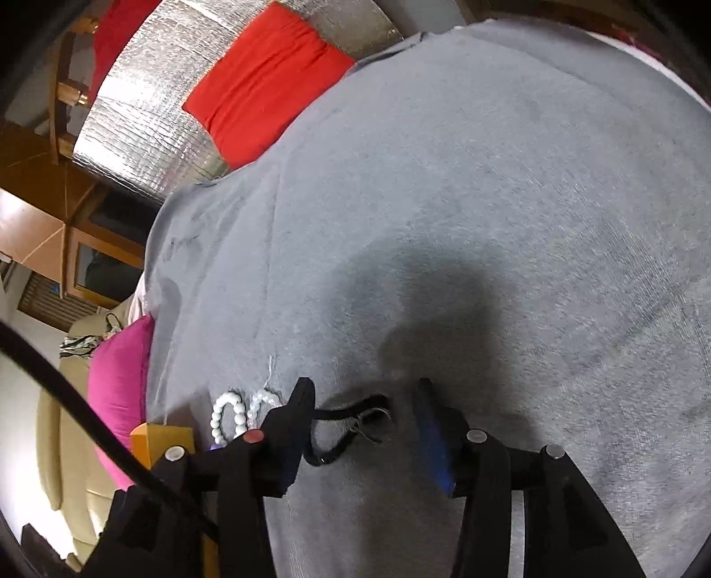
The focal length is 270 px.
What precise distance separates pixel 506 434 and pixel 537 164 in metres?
0.143

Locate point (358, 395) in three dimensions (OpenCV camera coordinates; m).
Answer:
(-0.001, 0.044, 0.143)

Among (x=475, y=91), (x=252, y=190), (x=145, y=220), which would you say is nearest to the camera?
(x=475, y=91)

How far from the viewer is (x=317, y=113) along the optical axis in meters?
0.341

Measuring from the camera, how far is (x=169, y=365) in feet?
1.253

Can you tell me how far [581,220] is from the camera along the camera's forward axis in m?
0.095

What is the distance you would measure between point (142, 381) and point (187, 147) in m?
0.731

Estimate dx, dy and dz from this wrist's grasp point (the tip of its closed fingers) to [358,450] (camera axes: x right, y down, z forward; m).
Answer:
(-0.002, 0.036, 0.002)

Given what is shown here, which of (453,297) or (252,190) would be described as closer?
(453,297)

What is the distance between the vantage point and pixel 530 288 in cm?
10.6

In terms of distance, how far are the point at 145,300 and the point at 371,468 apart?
0.642 m

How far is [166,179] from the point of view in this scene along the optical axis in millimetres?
694

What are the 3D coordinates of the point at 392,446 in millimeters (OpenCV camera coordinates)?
(16, 65, 122)

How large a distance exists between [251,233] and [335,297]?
0.645 feet

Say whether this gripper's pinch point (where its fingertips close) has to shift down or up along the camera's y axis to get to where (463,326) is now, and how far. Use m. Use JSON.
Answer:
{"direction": "up", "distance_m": 0.030}

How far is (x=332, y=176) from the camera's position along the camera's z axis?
0.231 metres

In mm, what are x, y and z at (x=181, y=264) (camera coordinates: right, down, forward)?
(-340, -93, 436)

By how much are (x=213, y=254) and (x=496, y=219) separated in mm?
400

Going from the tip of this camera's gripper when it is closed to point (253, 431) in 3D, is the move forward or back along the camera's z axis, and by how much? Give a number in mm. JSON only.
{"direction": "back", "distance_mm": 49}

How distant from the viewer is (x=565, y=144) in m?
0.104

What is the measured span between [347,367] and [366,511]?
0.270 ft

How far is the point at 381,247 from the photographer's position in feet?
0.539

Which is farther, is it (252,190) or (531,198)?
(252,190)

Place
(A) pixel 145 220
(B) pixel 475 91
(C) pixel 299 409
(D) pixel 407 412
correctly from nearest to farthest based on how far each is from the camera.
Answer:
1. (C) pixel 299 409
2. (D) pixel 407 412
3. (B) pixel 475 91
4. (A) pixel 145 220

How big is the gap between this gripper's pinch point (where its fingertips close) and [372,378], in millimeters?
13

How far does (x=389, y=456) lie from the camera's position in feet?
0.396

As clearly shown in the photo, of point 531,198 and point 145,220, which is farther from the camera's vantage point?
point 145,220
